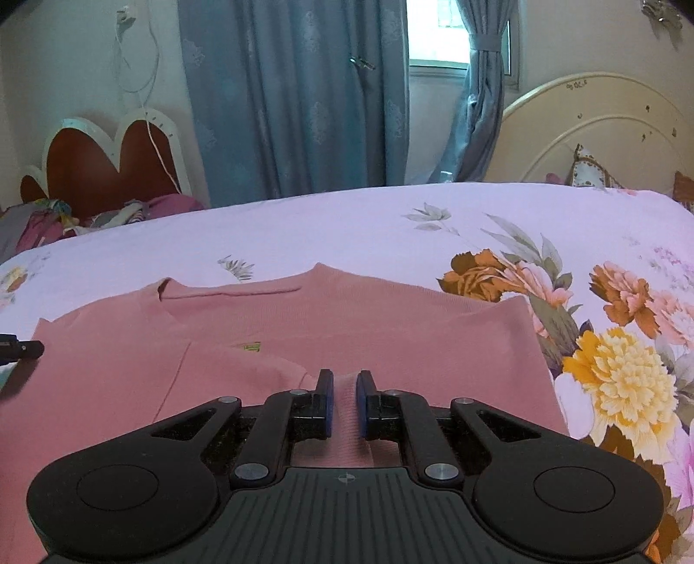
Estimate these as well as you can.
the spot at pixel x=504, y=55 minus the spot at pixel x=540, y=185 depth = 49.1 centimetres
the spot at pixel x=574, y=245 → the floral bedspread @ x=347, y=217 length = 29.0 centimetres
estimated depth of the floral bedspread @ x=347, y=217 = 39.5 centimetres
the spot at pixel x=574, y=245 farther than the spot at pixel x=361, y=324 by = 7.1 centimetres
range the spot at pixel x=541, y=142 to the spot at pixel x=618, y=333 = 125.2 centimetres
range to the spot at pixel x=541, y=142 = 107.7 centimetres
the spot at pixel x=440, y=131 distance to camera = 117.1 centimetres
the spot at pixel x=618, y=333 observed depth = 21.6 centimetres
